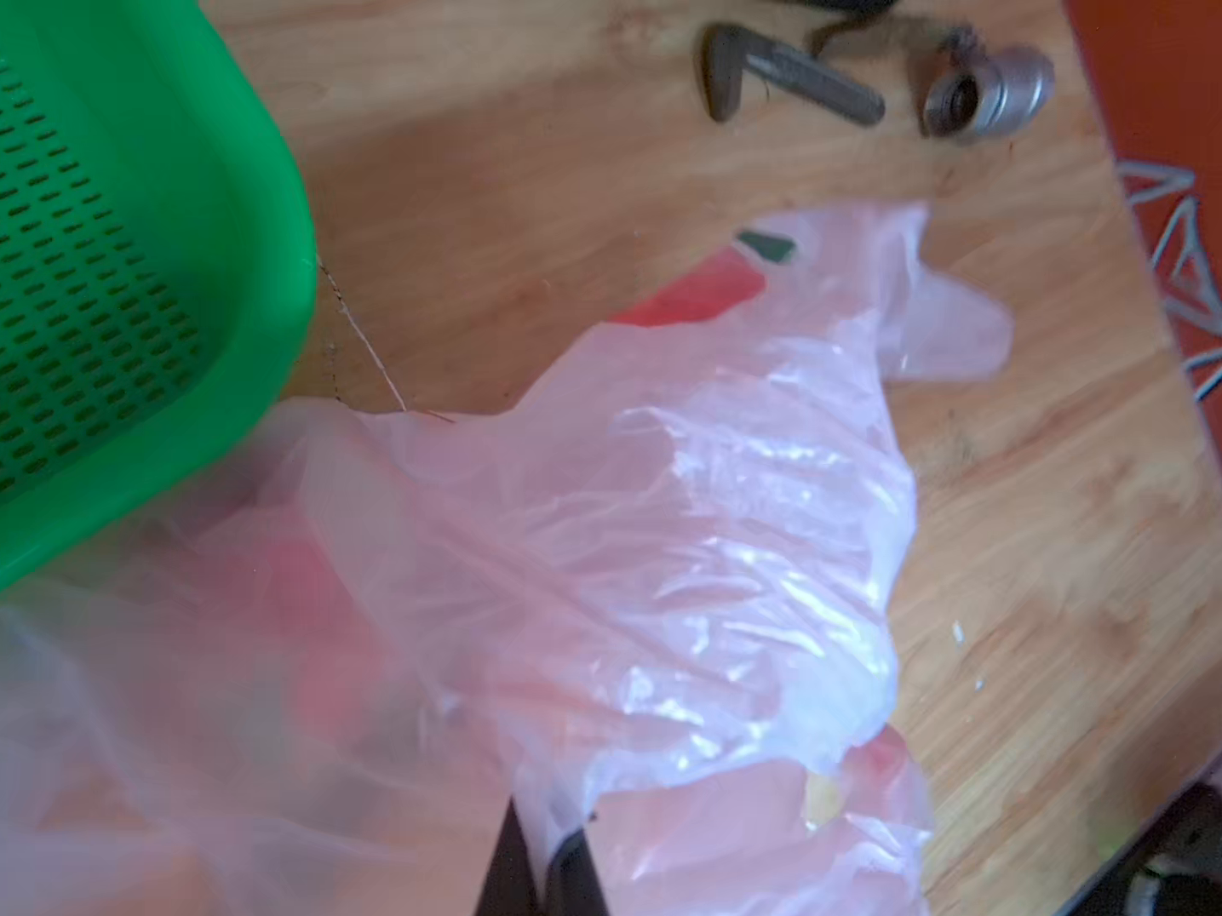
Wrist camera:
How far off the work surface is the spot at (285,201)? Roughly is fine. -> Approx. 4 inches
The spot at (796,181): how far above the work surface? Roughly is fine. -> Approx. 0 inches
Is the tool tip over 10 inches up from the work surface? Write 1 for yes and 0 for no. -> 0
